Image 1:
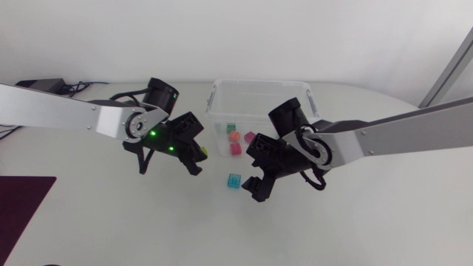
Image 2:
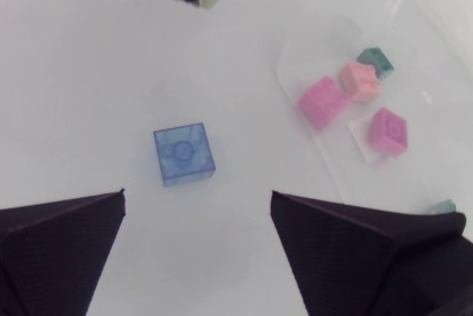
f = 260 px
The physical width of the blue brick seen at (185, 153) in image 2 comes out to 3 cm.
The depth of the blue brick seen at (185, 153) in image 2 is 15 cm.
